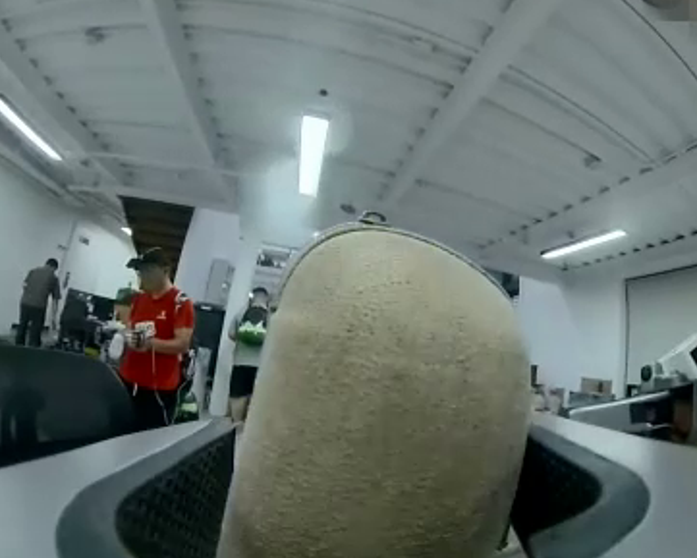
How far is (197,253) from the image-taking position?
4.115 m

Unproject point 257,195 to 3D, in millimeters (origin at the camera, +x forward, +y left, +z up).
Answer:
(3911, 1267, 1151)

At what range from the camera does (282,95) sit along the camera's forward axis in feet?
6.741

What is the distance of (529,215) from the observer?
3.144 meters

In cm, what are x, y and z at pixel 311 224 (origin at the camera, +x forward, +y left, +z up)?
(402.9, 51.5, 75.4)

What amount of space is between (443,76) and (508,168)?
1.226m

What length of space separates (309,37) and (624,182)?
2982mm

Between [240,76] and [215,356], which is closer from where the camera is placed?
[240,76]

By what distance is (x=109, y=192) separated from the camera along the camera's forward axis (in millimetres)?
3556

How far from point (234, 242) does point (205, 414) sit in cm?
278.3

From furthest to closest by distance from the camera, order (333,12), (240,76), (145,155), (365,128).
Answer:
(145,155)
(365,128)
(240,76)
(333,12)

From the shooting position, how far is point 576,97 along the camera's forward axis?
57.20 inches

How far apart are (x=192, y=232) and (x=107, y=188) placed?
4.850 feet

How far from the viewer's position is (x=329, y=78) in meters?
1.831

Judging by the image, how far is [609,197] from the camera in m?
2.293

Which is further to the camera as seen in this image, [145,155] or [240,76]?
[145,155]

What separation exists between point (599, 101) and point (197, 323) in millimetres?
4666

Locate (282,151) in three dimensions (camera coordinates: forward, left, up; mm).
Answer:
(2825, 680, 1302)

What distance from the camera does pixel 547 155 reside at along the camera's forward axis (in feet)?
6.855

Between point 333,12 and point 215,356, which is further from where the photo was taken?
point 215,356

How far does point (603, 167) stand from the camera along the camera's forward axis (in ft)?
6.488

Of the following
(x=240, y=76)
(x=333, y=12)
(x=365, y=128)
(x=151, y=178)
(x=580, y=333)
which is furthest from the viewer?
(x=580, y=333)

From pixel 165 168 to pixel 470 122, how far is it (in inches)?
147.51
